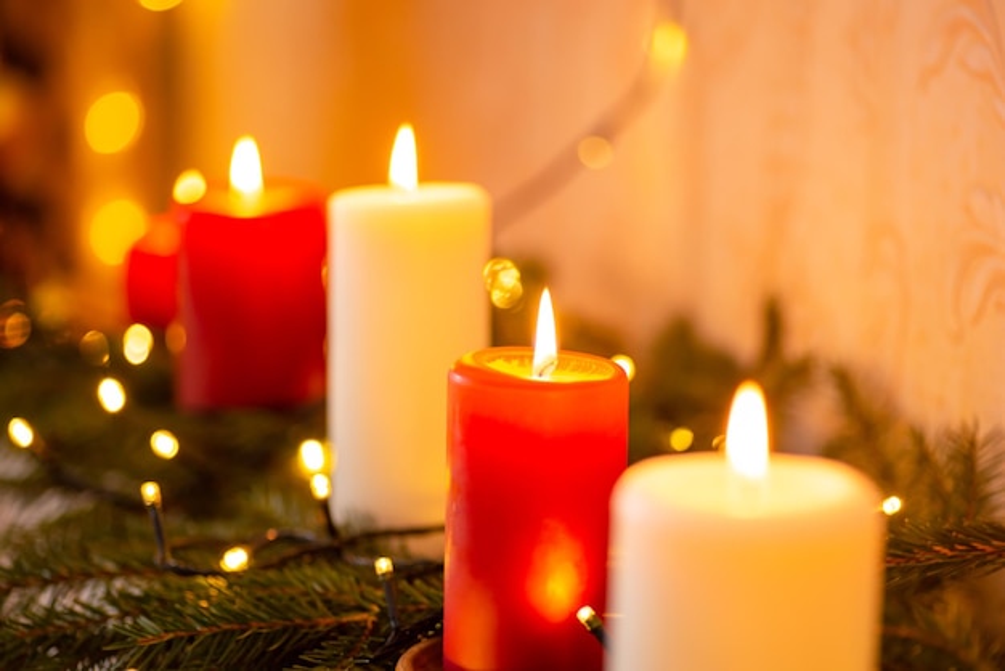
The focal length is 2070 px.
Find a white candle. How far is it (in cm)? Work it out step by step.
Location: (402, 336)
Endpoints: (379, 525), (408, 127)
Apparent size = √((408 - 379)² + (525 - 127)²) = 399 px
True size ≈ 15.2 cm
Distance = focal length · true size / apparent size = 2070 · 15.2 / 399 = 78.9 cm
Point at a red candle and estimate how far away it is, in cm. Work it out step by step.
Location: (251, 292)
Endpoints: (248, 405), (251, 142)
Apparent size = √((251 - 248)² + (405 - 142)²) = 263 px
True size ≈ 12.2 cm
Distance = focal length · true size / apparent size = 2070 · 12.2 / 263 = 96.0 cm
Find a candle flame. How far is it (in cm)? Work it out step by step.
Location: (747, 432)
Endpoints: (747, 381), (747, 477)
Apparent size = 477 - 381 = 96 px
True size ≈ 2.6 cm
Distance = focal length · true size / apparent size = 2070 · 2.6 / 96 = 56.1 cm
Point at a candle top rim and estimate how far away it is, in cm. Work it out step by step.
Location: (715, 482)
Endpoints: (615, 488), (878, 492)
Apparent size = √((878 - 615)² + (492 - 488)²) = 263 px
True size ≈ 7.0 cm
Distance = focal length · true size / apparent size = 2070 · 7.0 / 263 = 55.1 cm
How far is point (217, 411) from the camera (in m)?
0.965
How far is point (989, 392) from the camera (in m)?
0.762
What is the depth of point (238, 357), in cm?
95.9
